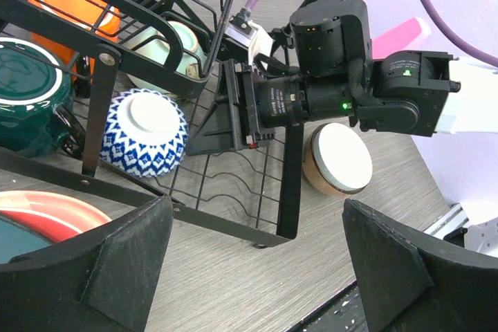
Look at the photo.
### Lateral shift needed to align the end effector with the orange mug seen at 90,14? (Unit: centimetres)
My estimate is 17.5 cm to the left.

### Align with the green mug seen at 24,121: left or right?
I'm going with left.

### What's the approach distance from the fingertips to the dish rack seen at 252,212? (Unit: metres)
Something like 0.148 m.

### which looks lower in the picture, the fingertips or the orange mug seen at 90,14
The fingertips are lower in the picture.

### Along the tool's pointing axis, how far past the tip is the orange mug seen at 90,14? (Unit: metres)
Looks like 0.239 m.

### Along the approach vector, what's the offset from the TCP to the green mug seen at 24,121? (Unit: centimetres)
About 11.6 cm along the axis.

